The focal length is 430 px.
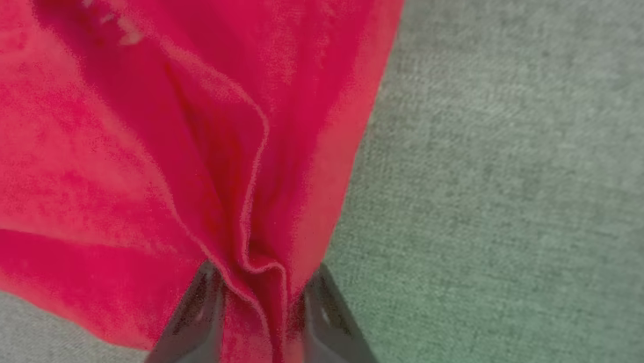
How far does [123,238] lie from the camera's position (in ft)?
0.343

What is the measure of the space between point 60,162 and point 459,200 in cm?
9.5

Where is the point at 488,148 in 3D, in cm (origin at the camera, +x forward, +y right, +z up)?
(9.7, 3.4, 0.7)

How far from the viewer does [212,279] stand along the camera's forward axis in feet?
0.281

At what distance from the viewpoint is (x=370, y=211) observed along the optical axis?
0.100 meters

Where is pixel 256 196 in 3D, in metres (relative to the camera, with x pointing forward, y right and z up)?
(0.096, -0.015, -0.003)

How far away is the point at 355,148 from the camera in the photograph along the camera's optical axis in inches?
3.77

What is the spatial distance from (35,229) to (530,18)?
0.127 meters

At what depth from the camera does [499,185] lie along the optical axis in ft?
0.319

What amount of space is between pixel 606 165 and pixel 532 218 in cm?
1.7

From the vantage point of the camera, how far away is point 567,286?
9.8 cm

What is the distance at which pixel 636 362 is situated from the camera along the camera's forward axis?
0.323 ft

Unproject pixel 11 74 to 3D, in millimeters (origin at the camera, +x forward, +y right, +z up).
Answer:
(99, -78, 27)

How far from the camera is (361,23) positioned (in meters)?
0.090

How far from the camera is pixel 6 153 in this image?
101 mm

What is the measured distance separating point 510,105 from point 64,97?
0.100m

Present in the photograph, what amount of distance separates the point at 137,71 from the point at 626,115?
0.331 feet

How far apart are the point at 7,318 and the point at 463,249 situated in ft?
0.473
